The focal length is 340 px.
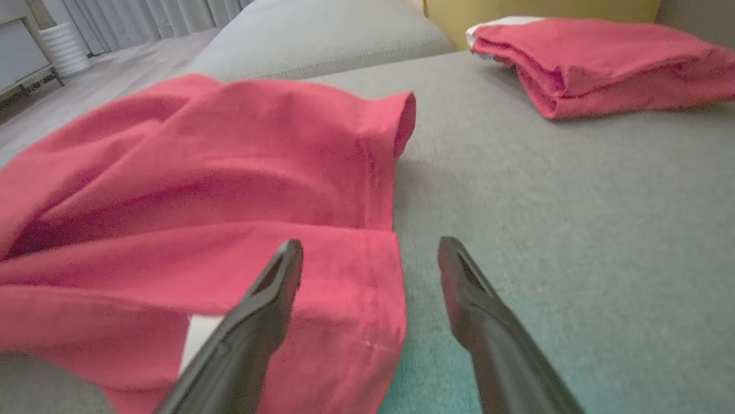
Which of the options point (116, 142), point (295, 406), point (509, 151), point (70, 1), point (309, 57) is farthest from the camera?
point (70, 1)

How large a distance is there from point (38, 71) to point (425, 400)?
3.36 m

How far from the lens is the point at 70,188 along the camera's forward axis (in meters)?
0.15

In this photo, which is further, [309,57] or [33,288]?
[309,57]

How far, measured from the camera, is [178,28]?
3.36 m

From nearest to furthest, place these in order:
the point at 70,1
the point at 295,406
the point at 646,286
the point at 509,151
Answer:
the point at 295,406
the point at 646,286
the point at 509,151
the point at 70,1

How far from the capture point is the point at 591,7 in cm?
53.0

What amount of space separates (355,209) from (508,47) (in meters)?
0.20

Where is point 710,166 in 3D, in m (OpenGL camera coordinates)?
(0.195, 0.023, -0.185)

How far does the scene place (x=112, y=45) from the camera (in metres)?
3.37

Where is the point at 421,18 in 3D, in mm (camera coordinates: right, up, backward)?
(112, 388, -705)

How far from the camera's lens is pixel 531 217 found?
0.568ft

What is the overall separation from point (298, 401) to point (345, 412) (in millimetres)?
18

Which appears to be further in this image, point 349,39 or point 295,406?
point 349,39

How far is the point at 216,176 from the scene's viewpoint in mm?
160

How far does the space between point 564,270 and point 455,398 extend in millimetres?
76

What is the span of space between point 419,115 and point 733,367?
0.723ft

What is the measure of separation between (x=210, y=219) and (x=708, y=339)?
0.21 meters

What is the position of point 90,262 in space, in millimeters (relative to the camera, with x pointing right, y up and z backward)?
(-123, -24, -144)

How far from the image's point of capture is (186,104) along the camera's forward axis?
0.551 ft

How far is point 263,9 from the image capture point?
98.4 cm

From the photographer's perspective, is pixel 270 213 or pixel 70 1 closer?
pixel 270 213

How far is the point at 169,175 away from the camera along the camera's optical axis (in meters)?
0.15
